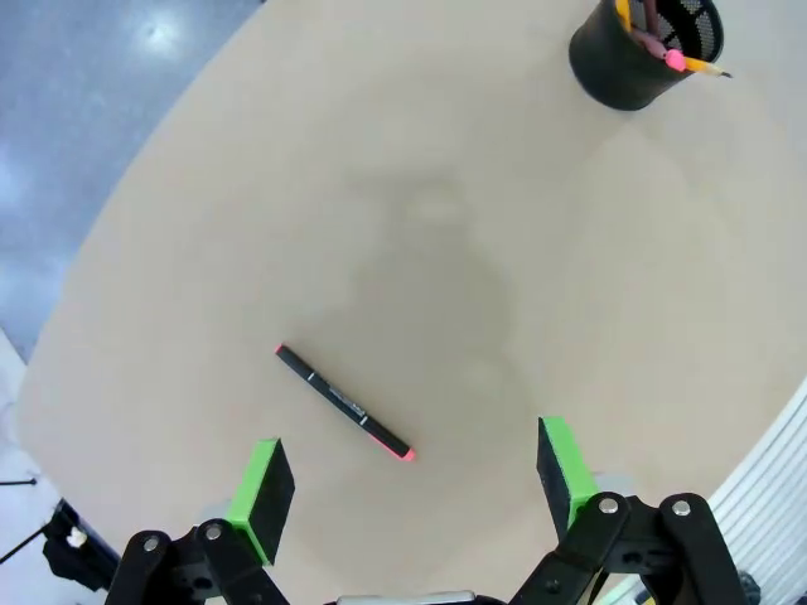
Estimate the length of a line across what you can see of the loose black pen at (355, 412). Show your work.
True size ~ 13.6 cm
Opposite edges: (276, 348), (411, 458)
Size in pixels = sqrt((411 - 276)**2 + (458 - 348)**2) = 174 px
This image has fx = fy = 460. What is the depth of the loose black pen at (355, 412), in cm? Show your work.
Depth = focal length * true size / size in pixels = 460 * 13.6 / 174 = 36.0 cm
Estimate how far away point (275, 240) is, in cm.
33.7
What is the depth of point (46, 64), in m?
1.211
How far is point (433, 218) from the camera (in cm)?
32.9
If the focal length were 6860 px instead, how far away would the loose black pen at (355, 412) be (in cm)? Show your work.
Depth = focal length * true size / size in pixels = 6860 * 13.6 / 174 = 536.2 cm
